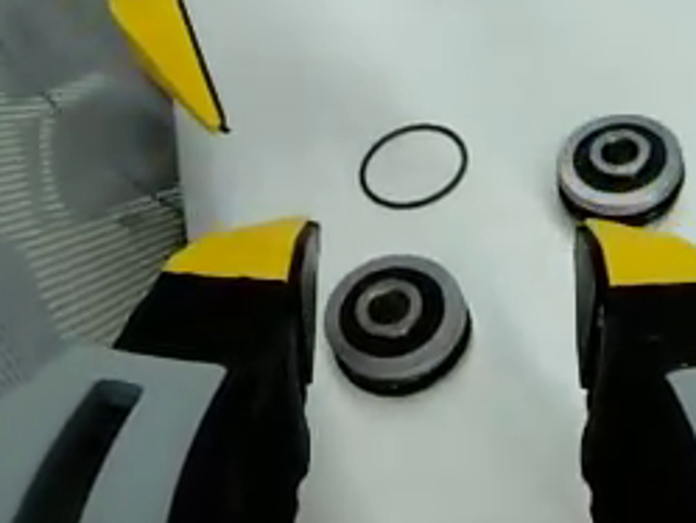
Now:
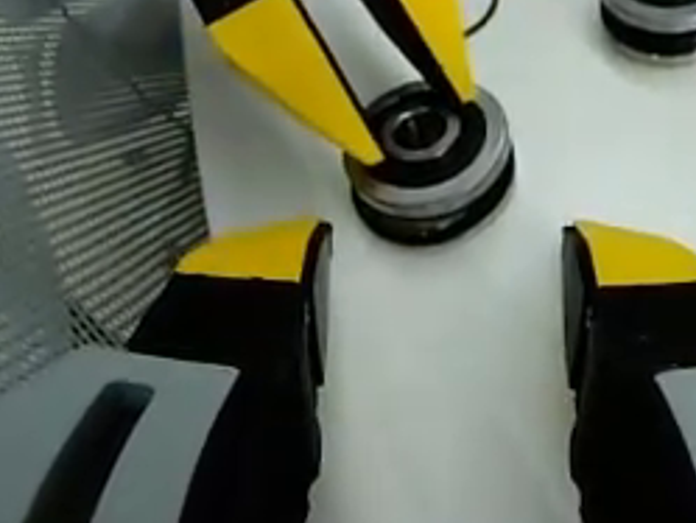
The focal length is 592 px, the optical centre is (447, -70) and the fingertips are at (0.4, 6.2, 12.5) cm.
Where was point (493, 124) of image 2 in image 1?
[450, 303]
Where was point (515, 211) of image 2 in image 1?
[475, 365]
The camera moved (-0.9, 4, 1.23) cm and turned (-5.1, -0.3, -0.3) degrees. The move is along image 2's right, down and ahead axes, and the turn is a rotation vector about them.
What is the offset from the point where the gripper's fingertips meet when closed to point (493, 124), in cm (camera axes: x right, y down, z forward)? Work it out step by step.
Same point in image 1: (450, 303)
Lens distortion: too large to triangulate
Depth: about 13.7 cm
Right of the camera: about 1.1 cm
Down from the camera: about 4.7 cm
From the fingertips = (right, down, depth) - fingertips = (1.1, 4.7, 13.7) - (0.4, 6.2, 12.5) = (0.7, -1.5, 1.2) cm
Would the fingertips close on that exact spot? maybe
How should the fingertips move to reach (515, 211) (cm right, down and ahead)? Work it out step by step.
Same point in image 1: (475, 365)
Lens distortion: too large to triangulate
Depth: about 13.2 cm
Right of the camera: about 1.6 cm
Down from the camera: about 6.8 cm
From the fingertips = (right, down, depth) - fingertips = (1.6, 6.8, 13.2) - (0.4, 6.2, 12.5) = (1.2, 0.6, 0.7) cm
Would the fingertips close on that exact spot? maybe
